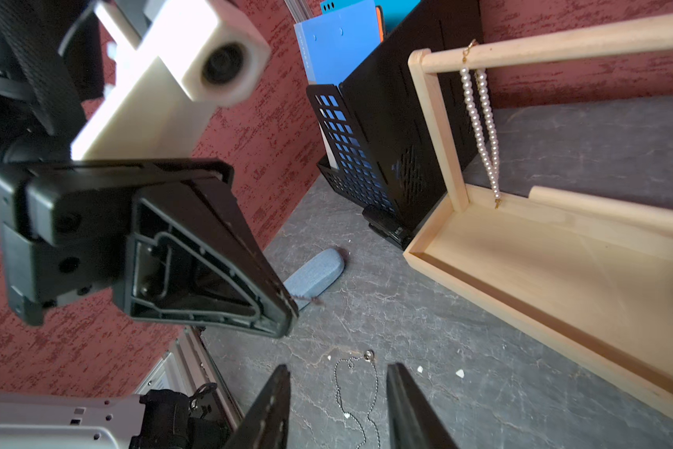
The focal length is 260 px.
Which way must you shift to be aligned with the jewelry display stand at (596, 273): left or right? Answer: Right!
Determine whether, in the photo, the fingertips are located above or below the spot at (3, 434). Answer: Above
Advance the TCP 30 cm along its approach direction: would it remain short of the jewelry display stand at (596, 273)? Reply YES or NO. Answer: NO
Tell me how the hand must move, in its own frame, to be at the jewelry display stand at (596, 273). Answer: 30.0 cm to the right; 9.1 cm down; 19.3 cm forward
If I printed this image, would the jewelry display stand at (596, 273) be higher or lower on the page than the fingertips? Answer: Higher
